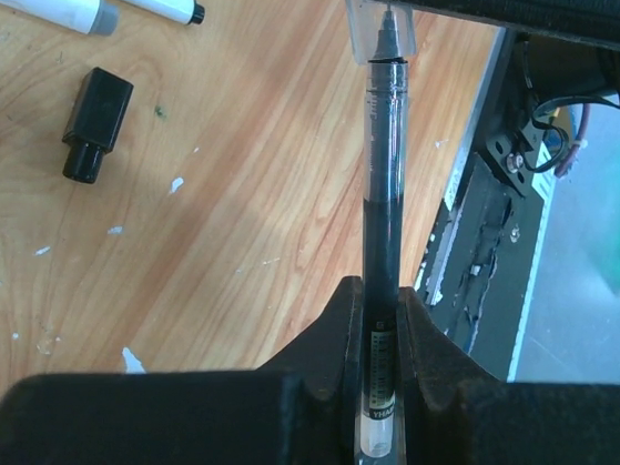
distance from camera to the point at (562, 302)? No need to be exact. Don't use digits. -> Thirty-eight centimetres.
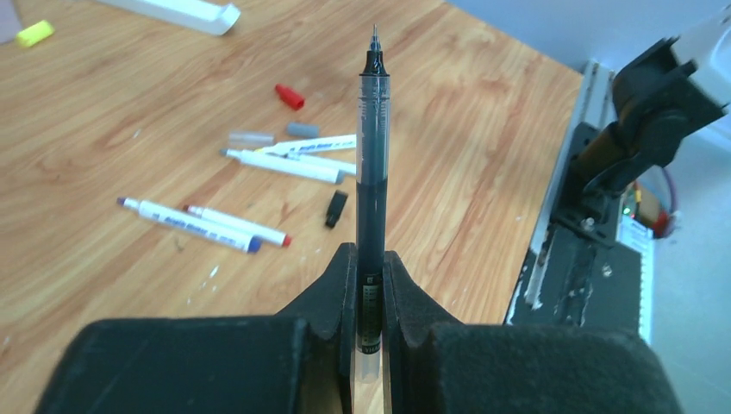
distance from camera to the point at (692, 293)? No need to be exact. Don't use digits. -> Thirty-eight centimetres.
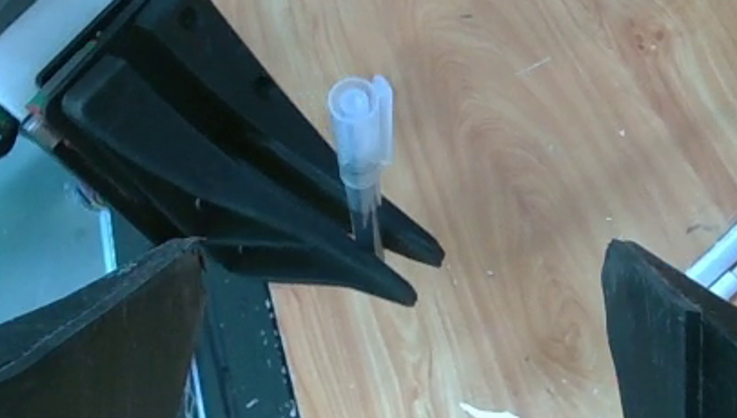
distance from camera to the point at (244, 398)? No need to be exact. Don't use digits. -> Forty-nine centimetres.
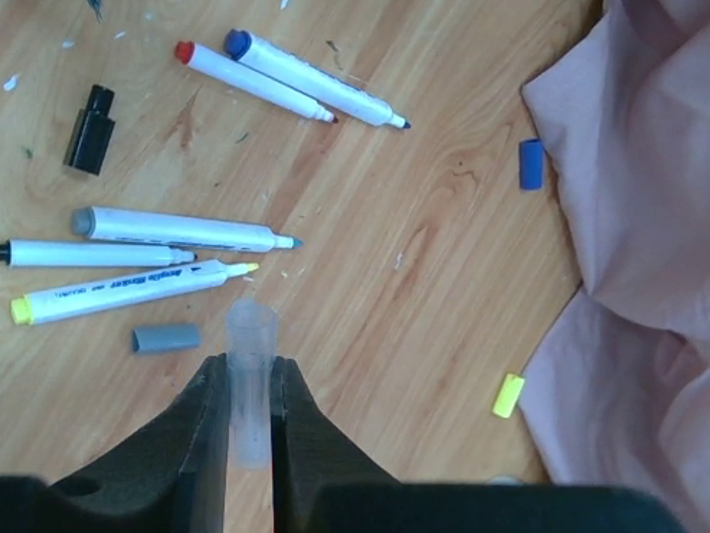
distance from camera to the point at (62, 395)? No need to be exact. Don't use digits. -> Twenty-five centimetres.
